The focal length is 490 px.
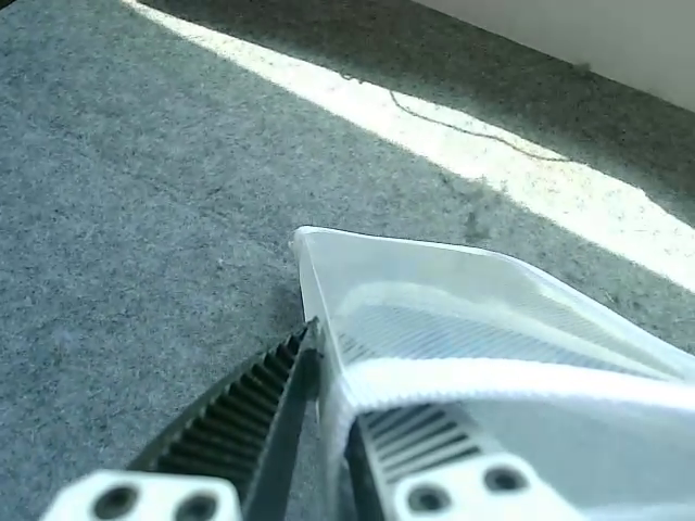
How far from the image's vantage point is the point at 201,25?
1.421 feet

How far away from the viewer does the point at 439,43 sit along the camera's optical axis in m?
0.44

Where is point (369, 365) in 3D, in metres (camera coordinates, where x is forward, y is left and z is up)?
(0.104, -0.005, -0.023)

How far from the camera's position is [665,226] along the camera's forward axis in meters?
0.35

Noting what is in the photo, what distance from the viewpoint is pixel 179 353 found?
0.932 feet

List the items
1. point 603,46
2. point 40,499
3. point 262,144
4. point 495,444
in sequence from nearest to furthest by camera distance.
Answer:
point 495,444 → point 40,499 → point 262,144 → point 603,46

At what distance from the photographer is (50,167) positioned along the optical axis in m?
0.34

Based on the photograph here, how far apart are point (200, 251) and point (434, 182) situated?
17.3cm

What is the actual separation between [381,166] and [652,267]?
199 mm

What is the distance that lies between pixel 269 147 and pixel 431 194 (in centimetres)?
12.5

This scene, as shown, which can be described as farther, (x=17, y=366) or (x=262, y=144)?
(x=262, y=144)

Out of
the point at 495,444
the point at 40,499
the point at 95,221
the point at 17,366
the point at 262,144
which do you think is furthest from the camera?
the point at 262,144

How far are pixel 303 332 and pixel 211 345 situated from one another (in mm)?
168

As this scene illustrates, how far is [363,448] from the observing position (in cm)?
8.8

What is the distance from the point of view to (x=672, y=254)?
34.3 centimetres

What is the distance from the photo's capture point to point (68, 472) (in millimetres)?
250

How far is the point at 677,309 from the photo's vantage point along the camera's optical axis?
1.052 feet

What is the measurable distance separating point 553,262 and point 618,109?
0.18 m

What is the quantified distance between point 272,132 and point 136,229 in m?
0.12

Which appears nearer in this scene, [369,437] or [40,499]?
[369,437]

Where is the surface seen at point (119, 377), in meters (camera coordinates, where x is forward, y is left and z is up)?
(0.275, 0.127, -0.066)

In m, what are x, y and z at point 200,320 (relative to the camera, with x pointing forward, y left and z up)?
(0.295, 0.088, -0.037)
